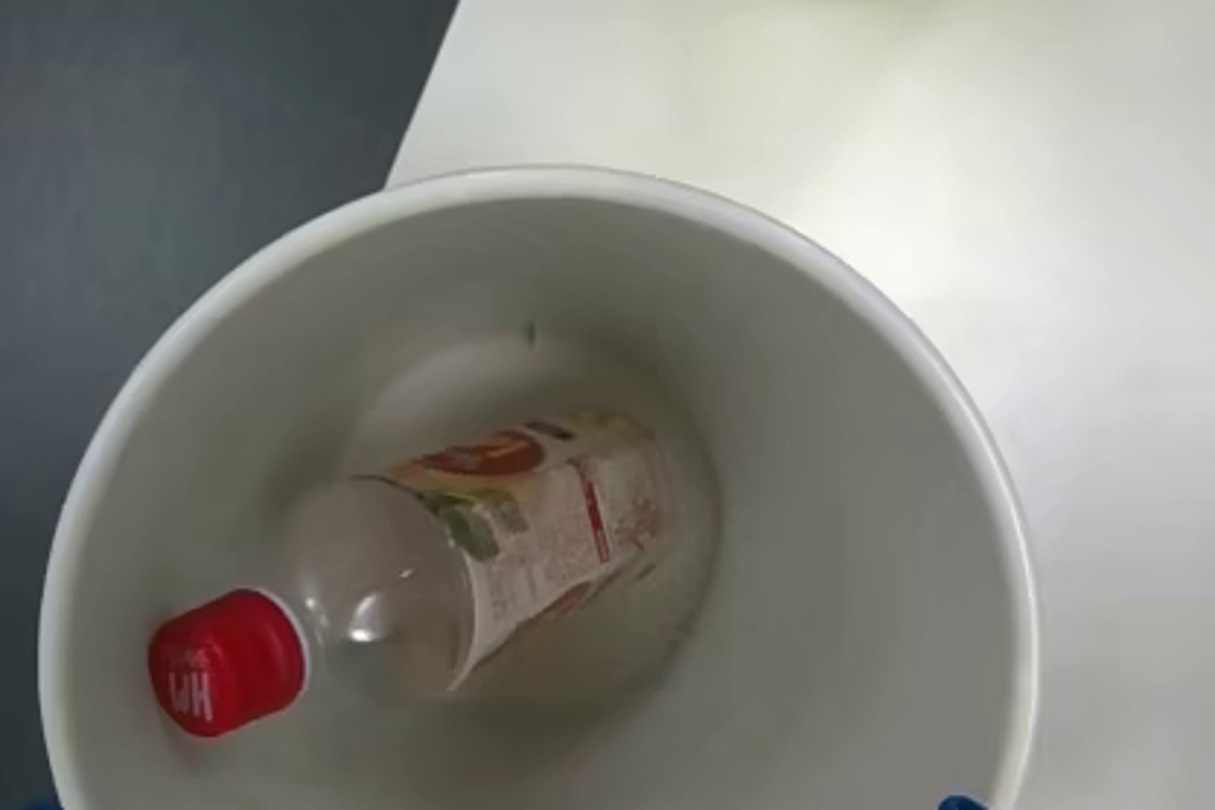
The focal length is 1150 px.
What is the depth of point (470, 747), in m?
0.435
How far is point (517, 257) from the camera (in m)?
0.317
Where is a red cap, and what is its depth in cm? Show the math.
Pixel: (225, 662)
Edges: (155, 693), (297, 633)
Span in pixels = √((297 - 155)² + (693 - 633)²) = 154 px
Actual span ≈ 3.7 cm
Depth = focal length · actual span / span in pixels = 1150 · 3.7 / 154 = 27.6 cm
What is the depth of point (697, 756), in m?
0.391
